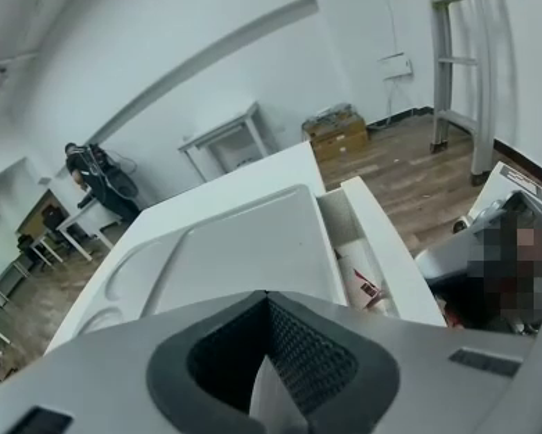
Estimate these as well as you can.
Looking through the camera, the surface at (x=191, y=172) is about 265 cm away.
A straight line from the surface at (x=219, y=13) to the surface at (x=252, y=82) would be 76 cm long.
The estimated depth of the surface at (x=252, y=82) from the camera is 189 cm.
The camera sees the surface at (x=103, y=178) at a depth of 192 cm.
In this image, the depth of the surface at (x=219, y=13) is roughly 137 cm.
The surface at (x=151, y=182) is at a depth of 280 cm.
When the surface at (x=431, y=31) and the surface at (x=295, y=142) are compared by distance to the camera, the closer is the surface at (x=431, y=31).
The straight-line distance between the surface at (x=191, y=172) and the surface at (x=151, y=182) is 71 cm.
